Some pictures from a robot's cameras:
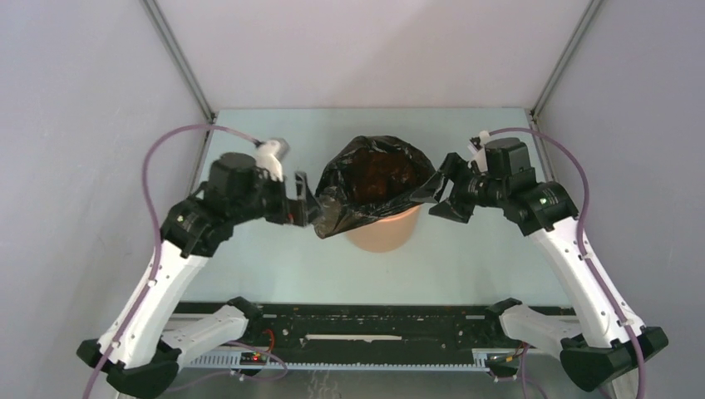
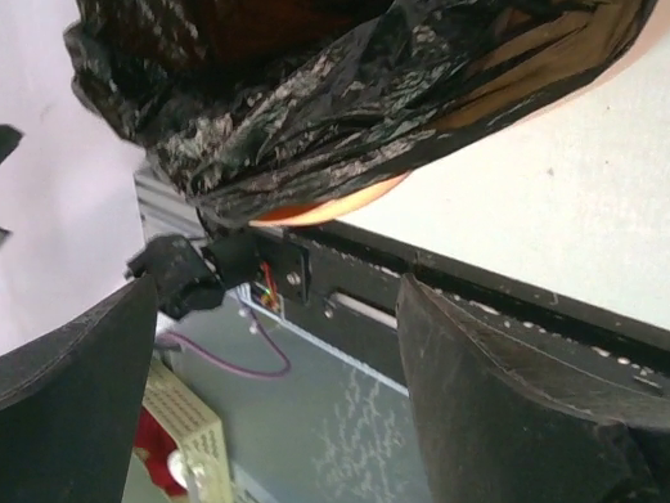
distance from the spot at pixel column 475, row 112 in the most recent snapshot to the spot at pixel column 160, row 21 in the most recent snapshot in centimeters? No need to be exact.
19
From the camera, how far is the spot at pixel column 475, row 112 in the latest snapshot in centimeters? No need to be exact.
14
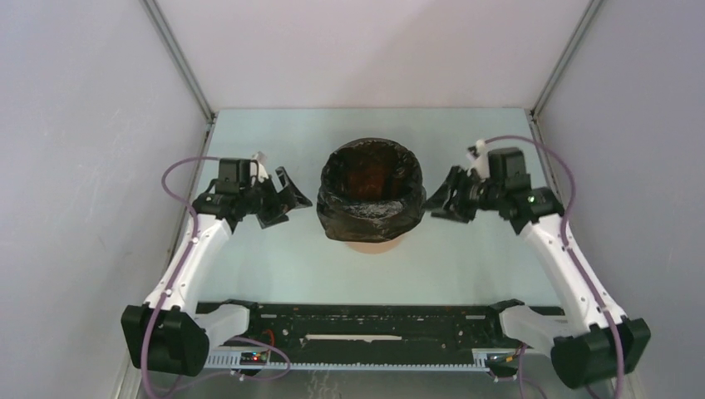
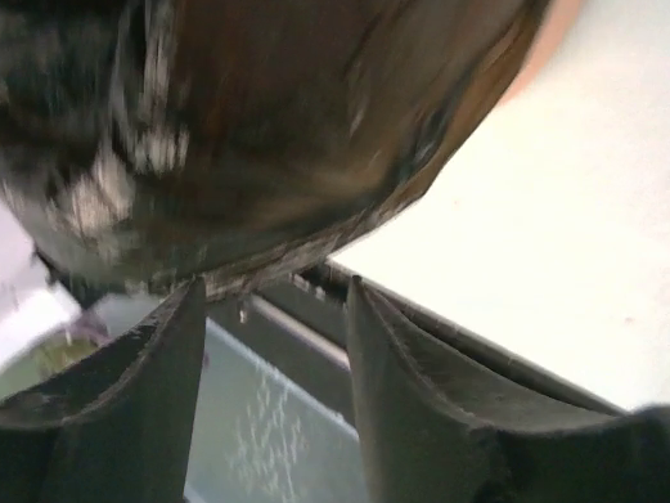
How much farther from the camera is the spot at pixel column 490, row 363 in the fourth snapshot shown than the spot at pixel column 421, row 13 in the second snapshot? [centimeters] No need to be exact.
26
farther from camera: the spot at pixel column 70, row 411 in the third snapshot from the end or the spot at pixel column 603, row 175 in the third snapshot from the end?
spot at pixel column 603, row 175 in the third snapshot from the end
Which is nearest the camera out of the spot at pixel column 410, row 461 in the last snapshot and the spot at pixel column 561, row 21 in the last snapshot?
spot at pixel column 410, row 461 in the last snapshot
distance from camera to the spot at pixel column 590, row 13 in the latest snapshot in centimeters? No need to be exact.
28
